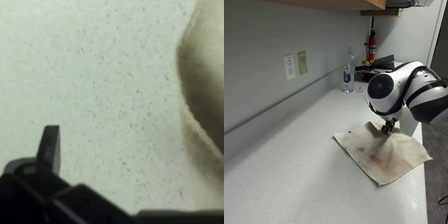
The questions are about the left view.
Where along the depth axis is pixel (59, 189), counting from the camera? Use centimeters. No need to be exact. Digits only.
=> 10
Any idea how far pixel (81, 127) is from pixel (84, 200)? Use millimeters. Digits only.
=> 195
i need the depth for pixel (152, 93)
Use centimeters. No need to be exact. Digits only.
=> 22
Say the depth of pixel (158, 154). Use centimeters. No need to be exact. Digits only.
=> 24
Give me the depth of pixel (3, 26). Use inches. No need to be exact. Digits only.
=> 13
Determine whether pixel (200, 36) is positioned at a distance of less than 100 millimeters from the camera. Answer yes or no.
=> no
